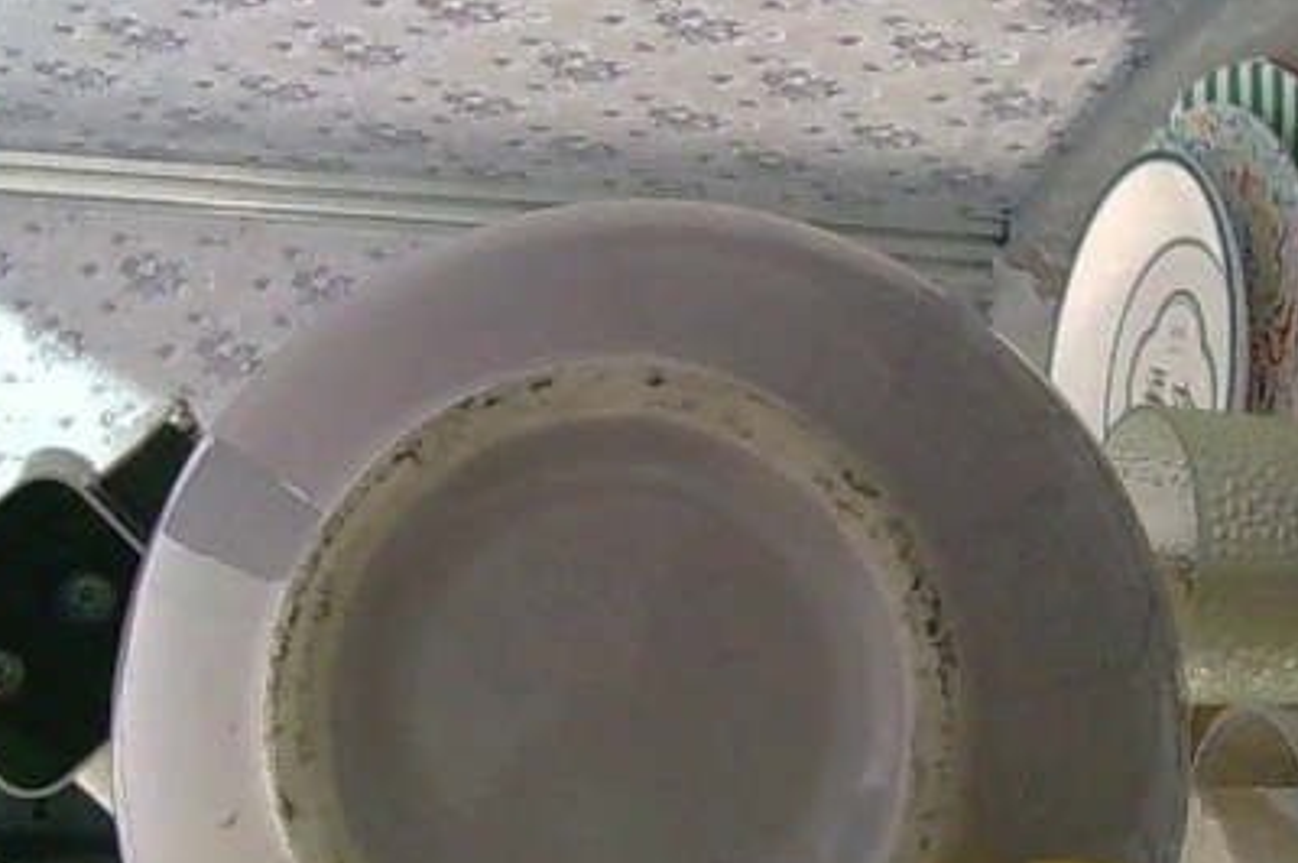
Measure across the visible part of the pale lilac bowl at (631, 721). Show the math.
Physical size ≈ 8.1 cm
Opposite edges: (115, 721), (1182, 721)
Size in the image = 1182 − 115 = 1067 px
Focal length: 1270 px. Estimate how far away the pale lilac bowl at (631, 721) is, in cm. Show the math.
Depth = focal length × physical size ÷ size in the image = 1270 × 8.1 ÷ 1067 = 9.6 cm
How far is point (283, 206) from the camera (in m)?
0.936
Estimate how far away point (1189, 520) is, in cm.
30.4
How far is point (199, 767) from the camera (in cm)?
9.3
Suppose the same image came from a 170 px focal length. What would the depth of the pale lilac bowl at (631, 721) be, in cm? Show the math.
Depth = focal length × physical size ÷ size in the image = 170 × 8.1 ÷ 1067 = 1.3 cm
